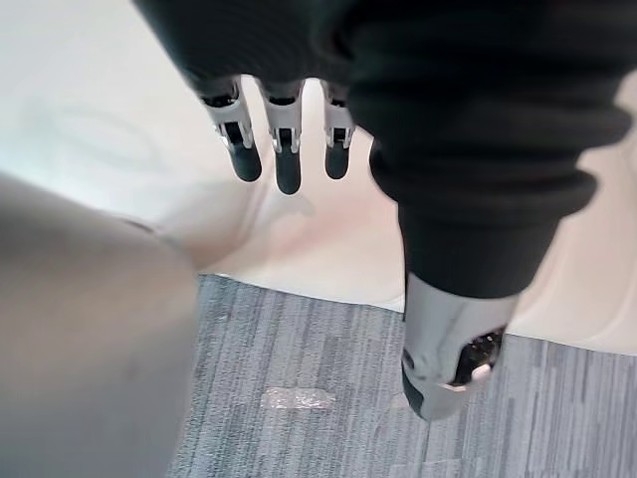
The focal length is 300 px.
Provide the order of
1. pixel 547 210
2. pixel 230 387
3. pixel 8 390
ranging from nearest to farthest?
pixel 547 210
pixel 8 390
pixel 230 387

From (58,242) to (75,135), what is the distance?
0.172ft

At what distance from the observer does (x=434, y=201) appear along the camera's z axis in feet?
0.188

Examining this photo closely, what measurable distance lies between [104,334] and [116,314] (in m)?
0.014

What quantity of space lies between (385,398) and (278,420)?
0.232 meters

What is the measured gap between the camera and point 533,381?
85.5 cm

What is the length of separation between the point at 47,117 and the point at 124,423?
139 millimetres

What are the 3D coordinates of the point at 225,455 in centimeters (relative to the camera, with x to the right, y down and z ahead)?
(-16.3, 33.3, 48.6)

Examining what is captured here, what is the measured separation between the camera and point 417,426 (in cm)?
66.7

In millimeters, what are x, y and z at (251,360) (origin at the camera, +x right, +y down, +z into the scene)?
(-128, 192, 512)

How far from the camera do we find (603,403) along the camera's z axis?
3.344 ft

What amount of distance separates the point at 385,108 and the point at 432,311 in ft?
0.143

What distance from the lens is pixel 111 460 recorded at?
0.131 metres

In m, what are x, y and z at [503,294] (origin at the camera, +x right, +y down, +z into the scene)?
(0.036, 0.009, 0.061)

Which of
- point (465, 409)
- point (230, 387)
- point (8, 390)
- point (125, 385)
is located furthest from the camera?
point (465, 409)

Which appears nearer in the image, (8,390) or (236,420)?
(8,390)

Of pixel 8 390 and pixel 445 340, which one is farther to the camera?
pixel 8 390

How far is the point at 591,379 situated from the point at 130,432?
132.6 cm

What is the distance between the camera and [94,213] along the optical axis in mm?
141

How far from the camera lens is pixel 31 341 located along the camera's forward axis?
0.102 meters

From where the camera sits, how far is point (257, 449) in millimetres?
509

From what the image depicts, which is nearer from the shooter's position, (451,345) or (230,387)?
(451,345)

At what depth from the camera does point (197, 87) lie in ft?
0.303
